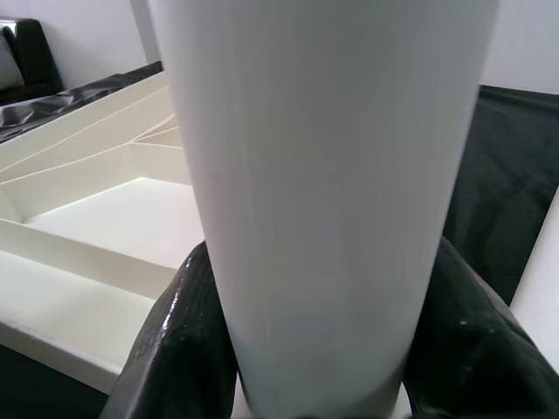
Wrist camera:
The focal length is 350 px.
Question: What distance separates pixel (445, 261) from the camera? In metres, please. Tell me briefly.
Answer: From where the picture was taken, pixel (445, 261) is about 0.063 m away.

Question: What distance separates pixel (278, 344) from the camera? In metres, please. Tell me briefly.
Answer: From where the picture was taken, pixel (278, 344) is about 0.058 m away.

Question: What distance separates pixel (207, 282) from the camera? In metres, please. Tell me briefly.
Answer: From where the picture was taken, pixel (207, 282) is about 0.063 m away.

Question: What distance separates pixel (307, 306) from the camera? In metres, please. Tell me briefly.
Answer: From where the picture was taken, pixel (307, 306) is about 0.054 m away.

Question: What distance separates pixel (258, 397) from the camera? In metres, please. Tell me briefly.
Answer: From where the picture was taken, pixel (258, 397) is about 0.067 m away.

